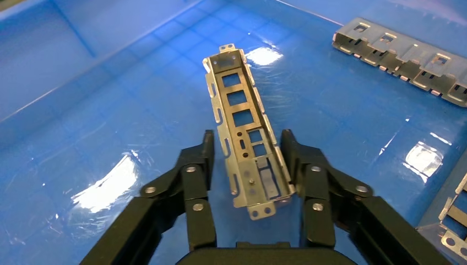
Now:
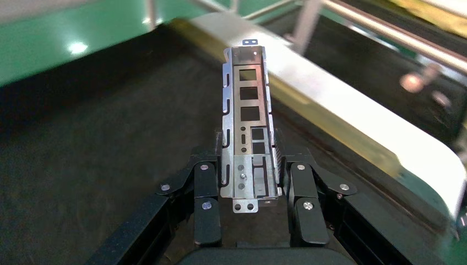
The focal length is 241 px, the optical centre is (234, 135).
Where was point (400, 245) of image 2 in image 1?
on the gripper
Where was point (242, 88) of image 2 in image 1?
moved
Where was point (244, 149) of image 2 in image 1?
moved
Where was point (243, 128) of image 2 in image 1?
moved
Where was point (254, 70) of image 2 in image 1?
moved
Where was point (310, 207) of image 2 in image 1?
on the gripper
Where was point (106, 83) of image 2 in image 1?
out of view
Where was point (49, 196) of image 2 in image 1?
out of view
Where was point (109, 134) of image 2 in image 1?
out of view
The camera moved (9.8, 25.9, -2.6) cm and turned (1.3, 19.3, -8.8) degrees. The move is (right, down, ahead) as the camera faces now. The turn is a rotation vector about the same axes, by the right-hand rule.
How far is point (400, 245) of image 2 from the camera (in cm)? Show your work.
In image 1: it moves with the camera, so can't triangulate
Estimated depth ≈ 8.0 cm
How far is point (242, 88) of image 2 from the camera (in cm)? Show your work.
In image 1: it moved, so can't triangulate
Estimated depth ≈ 18.1 cm
